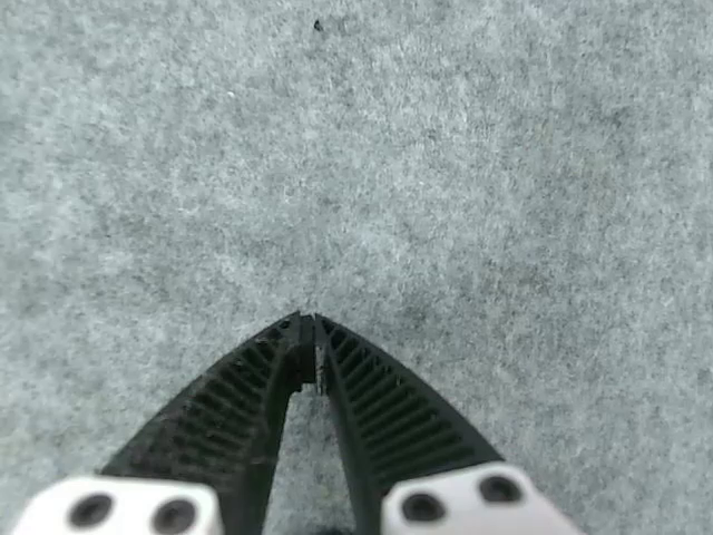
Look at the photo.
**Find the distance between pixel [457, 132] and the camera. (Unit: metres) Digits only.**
0.162

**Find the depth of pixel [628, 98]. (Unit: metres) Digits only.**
0.168

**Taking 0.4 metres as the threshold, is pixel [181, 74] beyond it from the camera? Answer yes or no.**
no

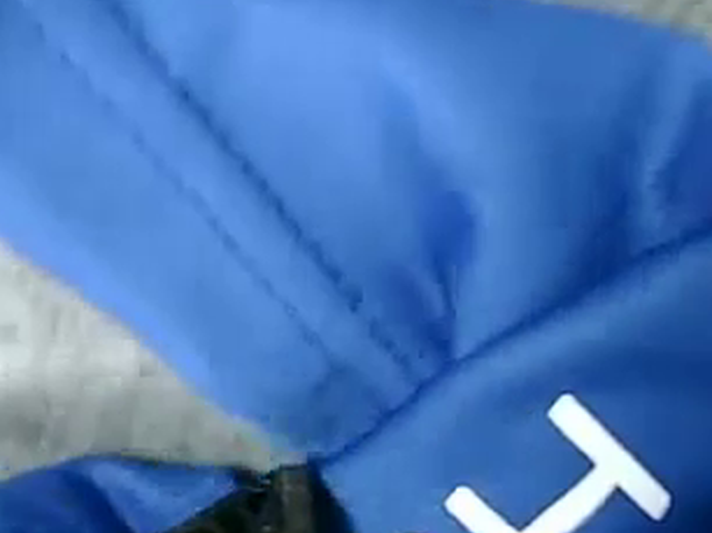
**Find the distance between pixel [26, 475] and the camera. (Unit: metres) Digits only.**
0.124

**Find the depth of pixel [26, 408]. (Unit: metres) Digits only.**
0.121

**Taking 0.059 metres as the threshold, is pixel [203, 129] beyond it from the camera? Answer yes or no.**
yes

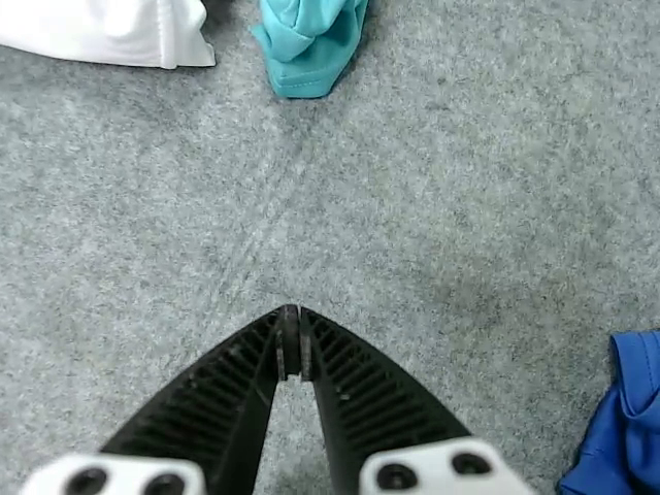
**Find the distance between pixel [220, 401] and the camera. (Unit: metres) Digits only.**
0.094

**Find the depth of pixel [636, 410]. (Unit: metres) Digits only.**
0.233

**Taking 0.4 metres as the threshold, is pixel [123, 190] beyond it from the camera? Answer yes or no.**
no

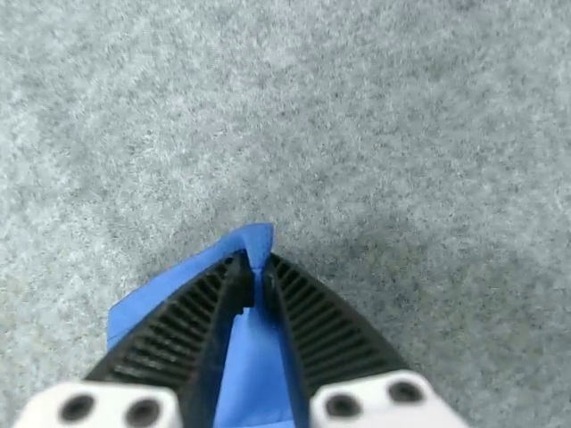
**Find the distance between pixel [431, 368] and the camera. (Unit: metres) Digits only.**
0.180

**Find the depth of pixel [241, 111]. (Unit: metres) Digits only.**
0.192

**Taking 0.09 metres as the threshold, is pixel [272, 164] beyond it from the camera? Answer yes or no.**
yes

